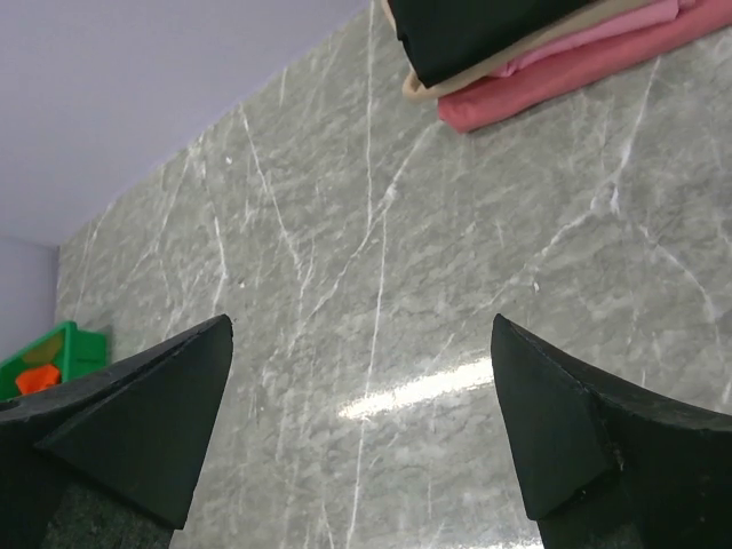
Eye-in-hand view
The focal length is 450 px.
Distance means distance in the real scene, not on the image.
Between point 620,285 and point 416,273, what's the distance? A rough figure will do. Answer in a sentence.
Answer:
That's roughly 18 centimeters.
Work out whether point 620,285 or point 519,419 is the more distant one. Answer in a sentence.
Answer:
Point 620,285 is more distant.
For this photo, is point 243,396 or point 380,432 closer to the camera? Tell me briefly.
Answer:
point 380,432
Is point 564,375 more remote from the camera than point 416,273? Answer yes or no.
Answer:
No
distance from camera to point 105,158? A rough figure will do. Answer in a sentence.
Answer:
It's 73 centimeters away.
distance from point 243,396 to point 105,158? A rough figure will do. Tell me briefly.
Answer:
Roughly 48 centimeters.
